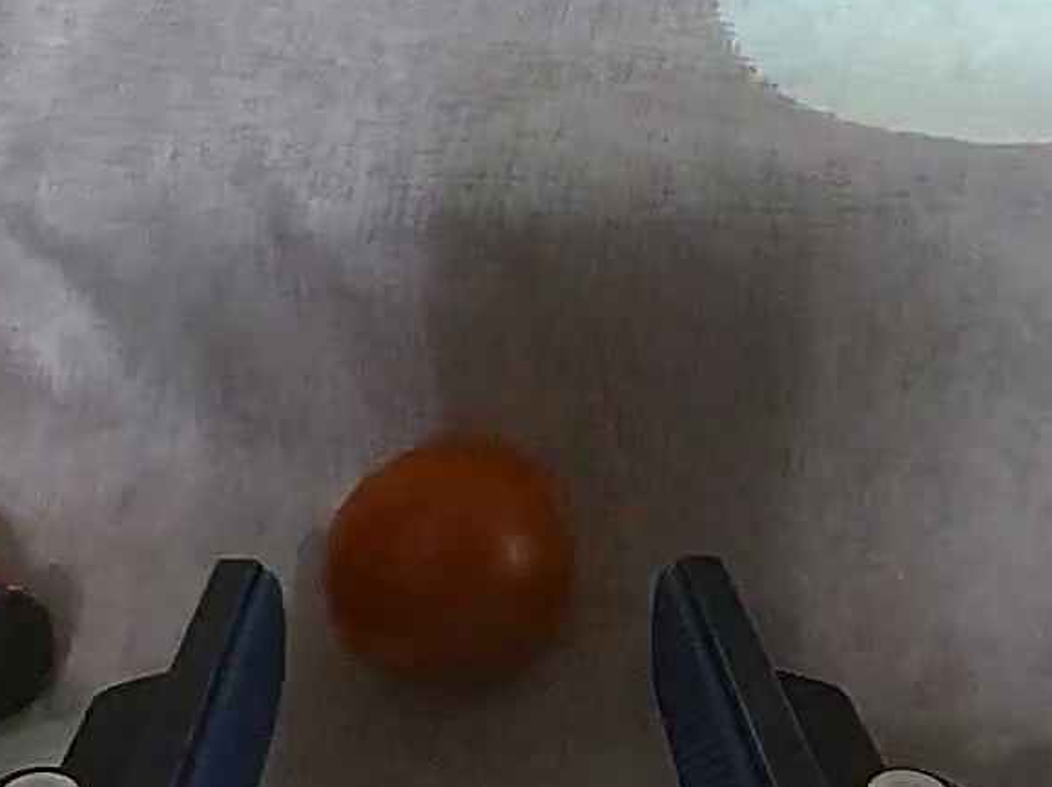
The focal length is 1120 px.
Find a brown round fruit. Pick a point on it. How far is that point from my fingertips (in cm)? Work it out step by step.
Where the fingertips would meet: pixel (476, 605), depth ≈ 12.9 cm
Brown round fruit: pixel (447, 549), depth ≈ 11.8 cm
Forward = object depth - fingertip depth = 11.8 - 12.9 = -1.1 cm
Right of the fingertips ≈ -0.3 cm
Down from the fingertips ≈ -1.0 cm
Total distance = √(forward² + right² + down²) = √((-1.1)² + (-0.3)² + (-1.0)²) = 1.5 cm
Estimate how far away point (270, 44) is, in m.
0.146
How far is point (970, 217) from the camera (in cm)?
11.4
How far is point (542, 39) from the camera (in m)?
0.141
